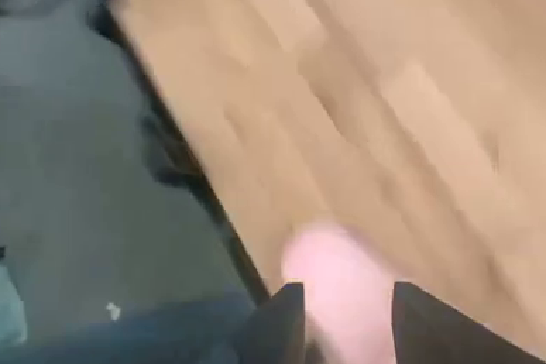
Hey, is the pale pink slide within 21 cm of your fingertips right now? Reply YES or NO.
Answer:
NO
